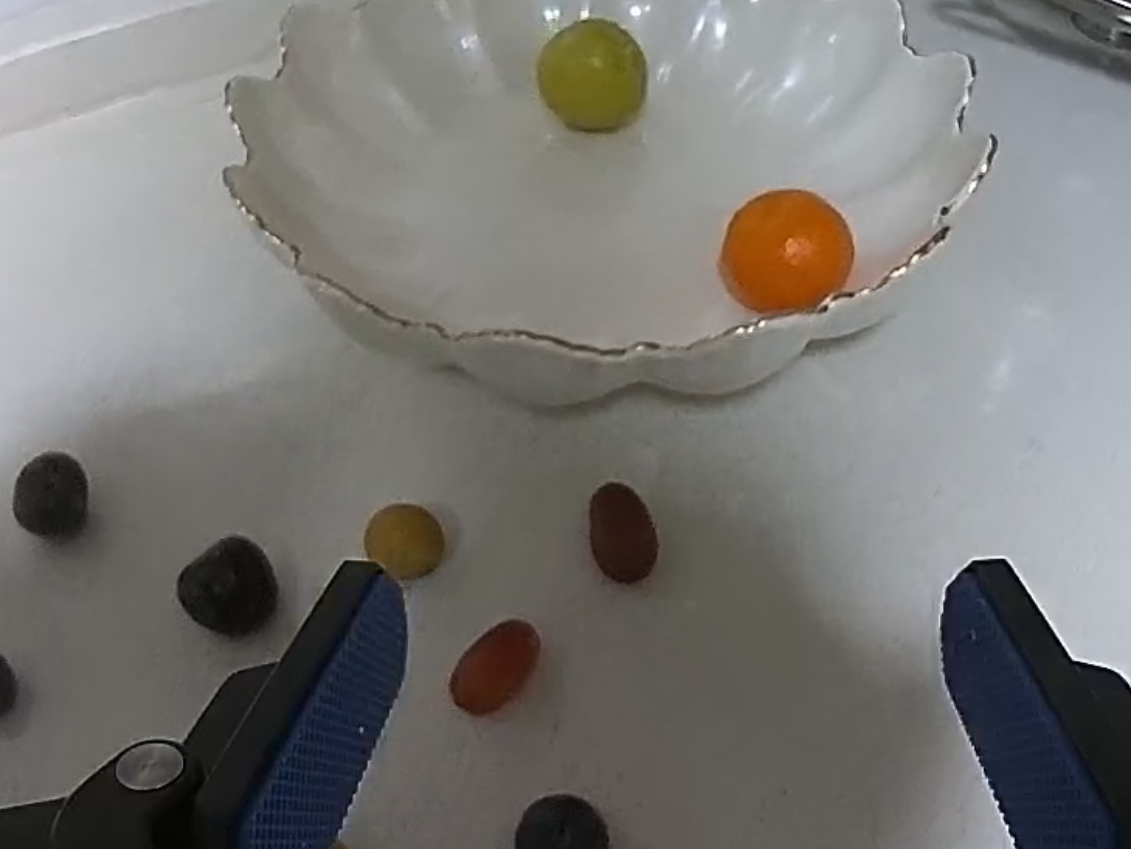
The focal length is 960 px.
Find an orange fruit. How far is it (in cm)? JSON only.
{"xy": [784, 250], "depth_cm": 31.3}
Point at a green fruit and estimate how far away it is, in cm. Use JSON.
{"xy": [594, 75], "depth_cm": 38.7}
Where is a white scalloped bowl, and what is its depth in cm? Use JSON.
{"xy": [517, 250], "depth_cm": 35.8}
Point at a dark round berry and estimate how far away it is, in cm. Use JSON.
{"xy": [560, 838], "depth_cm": 20.0}
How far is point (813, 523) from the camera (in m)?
0.284
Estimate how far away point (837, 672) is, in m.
0.248
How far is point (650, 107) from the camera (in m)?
0.424
